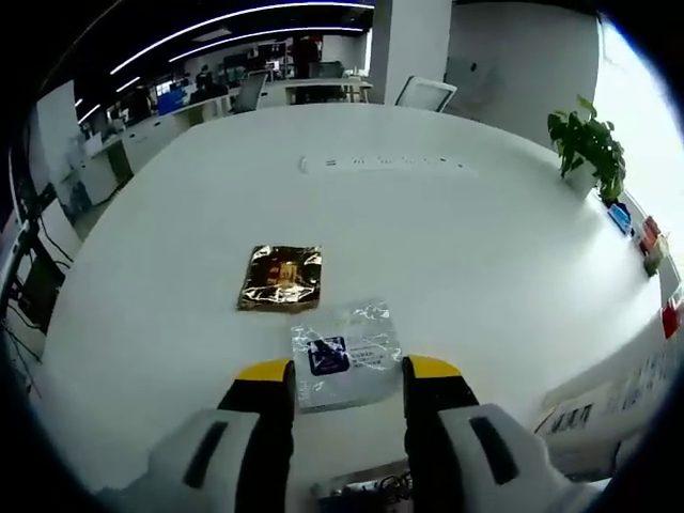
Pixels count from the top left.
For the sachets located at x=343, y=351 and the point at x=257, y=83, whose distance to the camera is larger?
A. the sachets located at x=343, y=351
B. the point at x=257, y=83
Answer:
B. the point at x=257, y=83
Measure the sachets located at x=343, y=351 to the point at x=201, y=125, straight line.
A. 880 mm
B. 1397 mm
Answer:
A. 880 mm
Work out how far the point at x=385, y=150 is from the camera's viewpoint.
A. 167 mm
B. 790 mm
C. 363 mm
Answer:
C. 363 mm
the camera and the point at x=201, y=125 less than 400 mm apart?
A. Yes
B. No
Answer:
B. No
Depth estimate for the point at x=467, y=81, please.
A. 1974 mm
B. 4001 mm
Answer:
A. 1974 mm
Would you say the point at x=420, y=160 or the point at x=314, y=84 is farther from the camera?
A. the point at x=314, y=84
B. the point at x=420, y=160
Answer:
A. the point at x=314, y=84
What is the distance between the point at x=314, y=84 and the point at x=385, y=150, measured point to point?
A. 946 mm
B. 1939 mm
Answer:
B. 1939 mm
